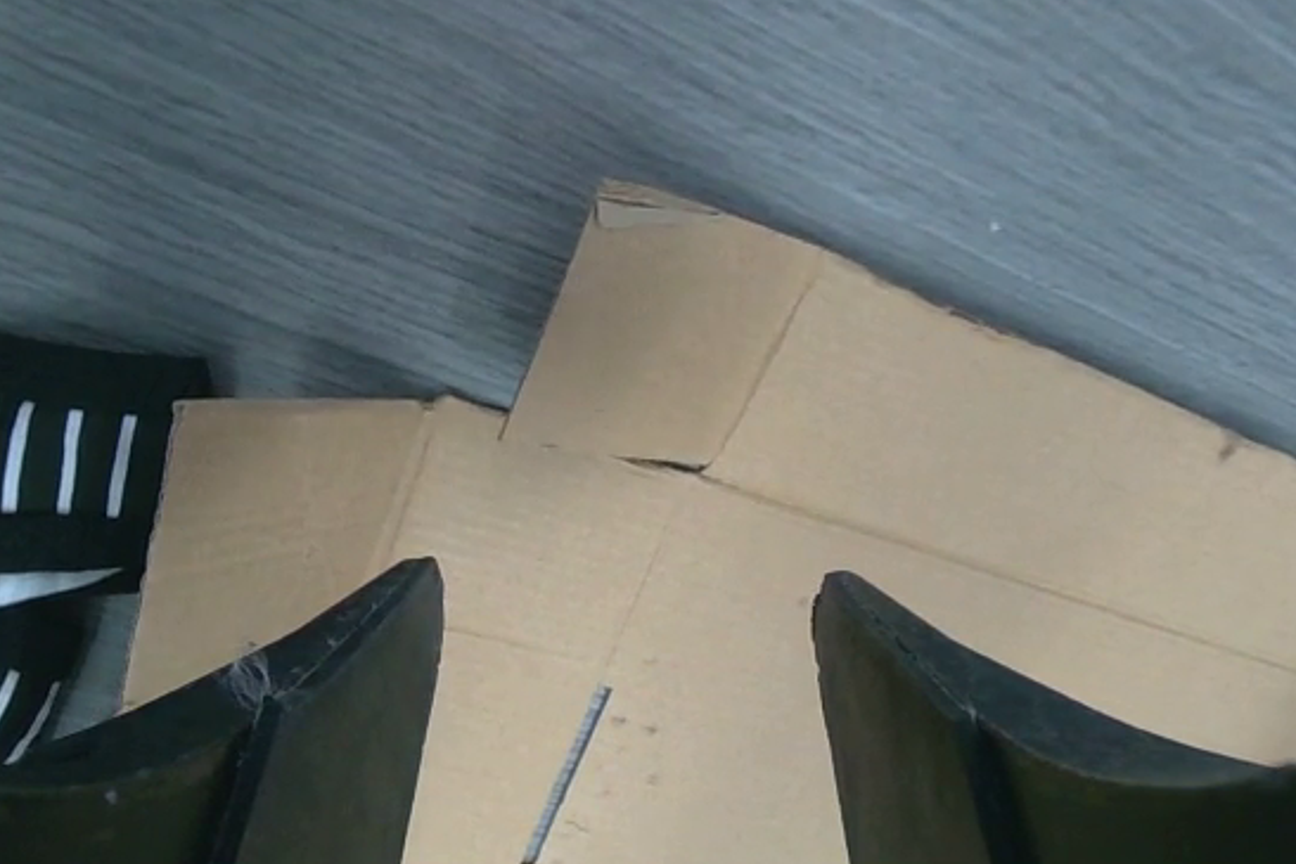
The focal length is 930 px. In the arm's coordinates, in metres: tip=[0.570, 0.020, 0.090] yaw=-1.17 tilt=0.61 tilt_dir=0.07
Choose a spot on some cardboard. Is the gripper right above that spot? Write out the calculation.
Cardboard: pixel (745, 417)
Going straight down, the gripper lands at: (558, 453)
Offset right in the picture ≈ 0.044 m
Offset up in the picture ≈ 0.006 m
Picture right, in the arm's axes = (cos(yaw), sin(yaw)) = (cos(-1.17), sin(-1.17)) = (0.390, -0.921)
Picture up, in the arm's axes = (-sin(yaw), cos(yaw)) = (0.921, 0.390)
Move = offset right * picture right + offset up * picture up = 0.044 * (0.390, -0.921) + 0.006 * (0.921, 0.390) = (0.023, -0.038) m
New position = tip + move = (0.570, 0.020) + (0.023, -0.038) = (0.593, -0.018) m
Distance to move = sqrt(0.023^2 + (-0.038)^2) = 0.044 m
Lined up (within 0.02 m)? 0.044 >= 0.02, so no
